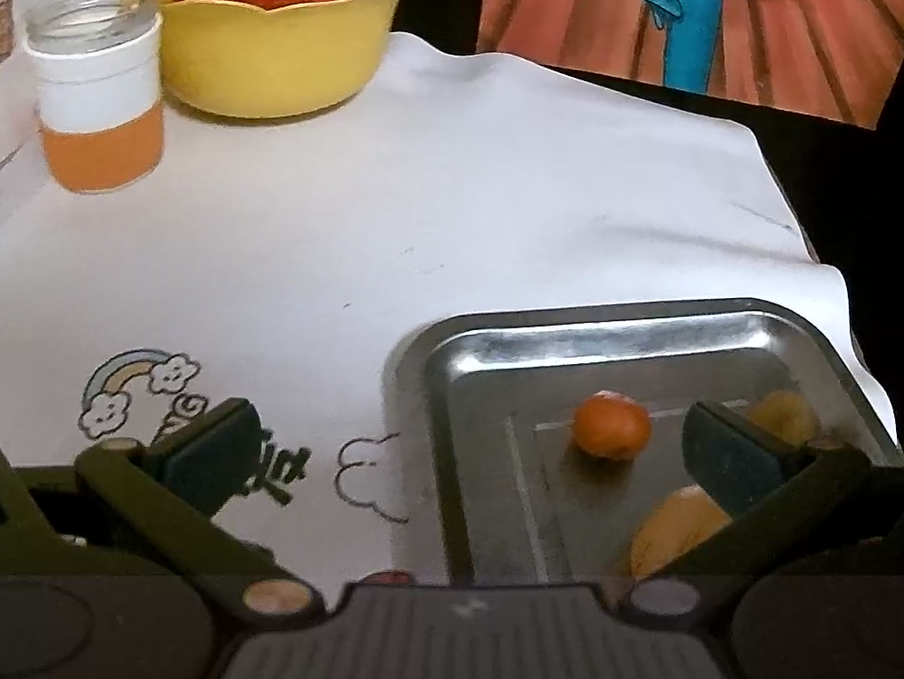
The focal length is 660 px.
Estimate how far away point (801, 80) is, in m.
0.792
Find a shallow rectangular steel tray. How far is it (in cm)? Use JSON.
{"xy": [590, 332], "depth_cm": 28.5}
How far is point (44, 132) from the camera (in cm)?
31.8
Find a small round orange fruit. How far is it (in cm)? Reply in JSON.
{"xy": [611, 426], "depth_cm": 23.3}
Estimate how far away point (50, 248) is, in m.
0.299
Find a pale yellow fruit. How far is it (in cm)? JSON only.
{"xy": [675, 528], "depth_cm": 18.6}
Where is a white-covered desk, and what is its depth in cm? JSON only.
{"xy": [376, 207], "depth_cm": 36.8}
